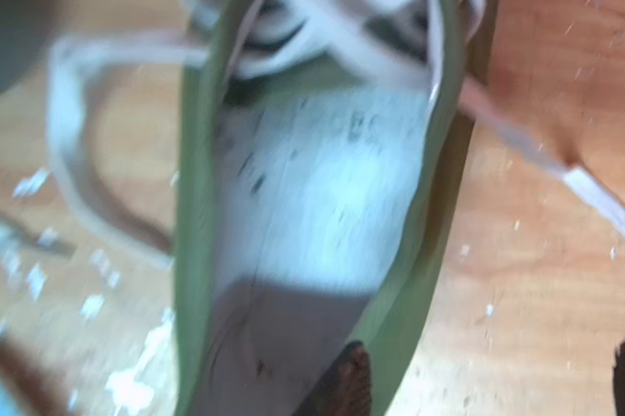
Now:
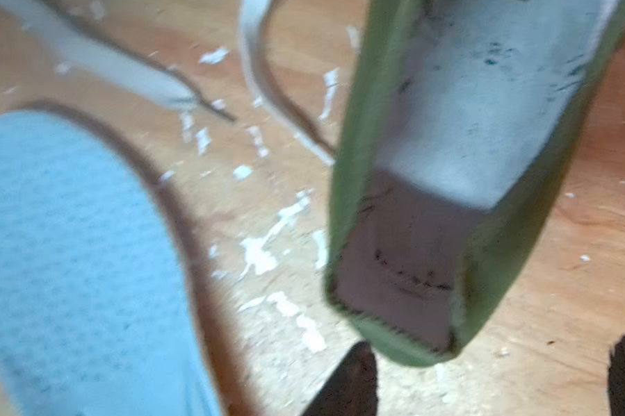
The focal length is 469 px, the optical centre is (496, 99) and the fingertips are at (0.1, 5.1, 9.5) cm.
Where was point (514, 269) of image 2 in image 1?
[410, 345]
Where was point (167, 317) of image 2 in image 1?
out of view
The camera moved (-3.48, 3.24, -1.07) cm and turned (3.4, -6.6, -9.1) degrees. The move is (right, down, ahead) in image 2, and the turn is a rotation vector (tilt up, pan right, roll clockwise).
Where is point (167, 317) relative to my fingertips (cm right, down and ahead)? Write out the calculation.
In image 1: out of view, so can't triangulate
Depth by eye ≈ 19.8 cm
Right of the camera ≈ -13.9 cm
Down from the camera ≈ 8.6 cm
From the fingertips = (right, down, depth) - fingertips = (-13.9, 8.6, 19.8) - (0.1, 5.1, 9.5) = (-14.0, 3.5, 10.3) cm
If I closed now, would that point be between the fingertips? no
